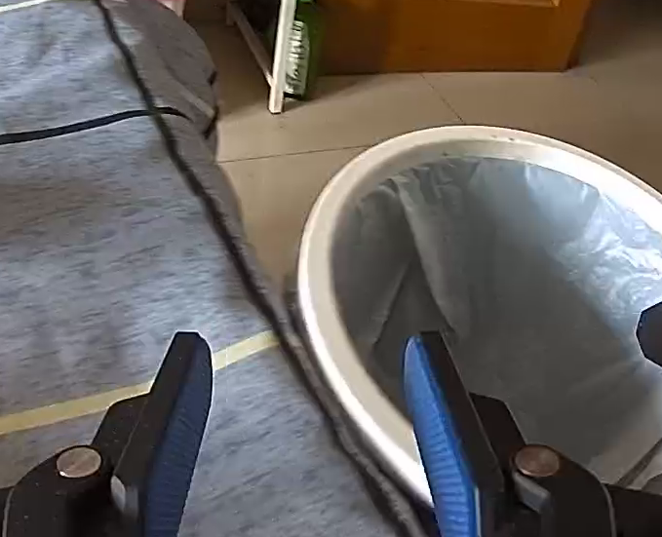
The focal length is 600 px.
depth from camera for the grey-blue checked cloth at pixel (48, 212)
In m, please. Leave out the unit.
0.241
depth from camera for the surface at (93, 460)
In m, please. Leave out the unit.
0.079
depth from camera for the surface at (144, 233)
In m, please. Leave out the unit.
0.240
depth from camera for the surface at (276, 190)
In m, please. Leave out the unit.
1.052
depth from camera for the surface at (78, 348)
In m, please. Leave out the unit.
0.203
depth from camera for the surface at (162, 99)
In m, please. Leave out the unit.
0.317
